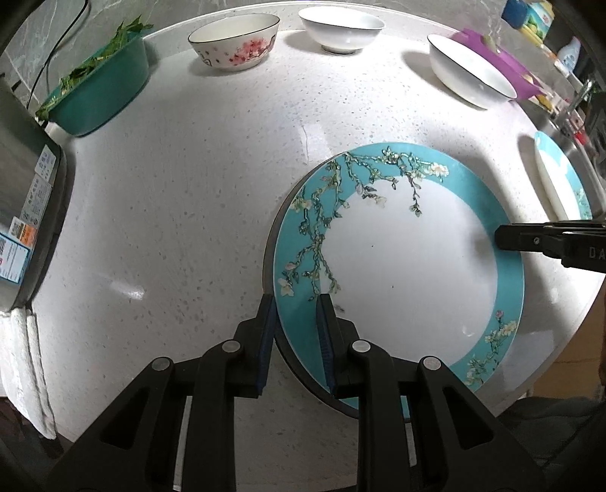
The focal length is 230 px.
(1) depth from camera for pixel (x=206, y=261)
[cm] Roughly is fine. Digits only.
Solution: 17
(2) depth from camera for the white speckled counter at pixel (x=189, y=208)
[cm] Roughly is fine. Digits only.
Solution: 18
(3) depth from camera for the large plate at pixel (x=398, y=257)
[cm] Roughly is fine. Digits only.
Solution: 15
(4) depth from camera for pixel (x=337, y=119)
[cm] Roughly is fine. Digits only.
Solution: 20
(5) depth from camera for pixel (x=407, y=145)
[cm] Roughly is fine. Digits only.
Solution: 16
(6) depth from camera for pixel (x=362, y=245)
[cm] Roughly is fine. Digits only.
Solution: 15
